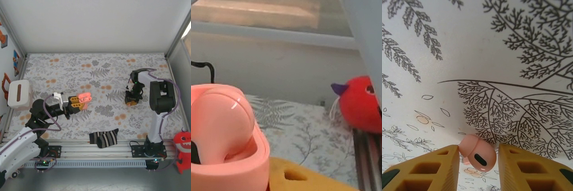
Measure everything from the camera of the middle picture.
Looking at this photo, would you say the spot at pixel x=367, y=92 is nearer to the camera than the spot at pixel x=333, y=62?
A) Yes B) No
Answer:
A
Find the distance between the spot at pixel x=256, y=173 and the camera.
A) 12.4 cm B) 2.4 cm C) 4.1 cm D) 7.1 cm
Answer:
D
Depth reading at the spot at pixel x=195, y=4?
A) 56.9 cm B) 81.7 cm
Answer:
B
From this vantage point, how far off is the spot at pixel x=231, y=180?
A) 3.5 cm B) 1.8 cm C) 13.0 cm D) 6.8 cm
Answer:
D
hey which is further back, the spot at pixel x=313, y=150 or the spot at pixel x=283, y=174
A) the spot at pixel x=283, y=174 B) the spot at pixel x=313, y=150
Answer:
B
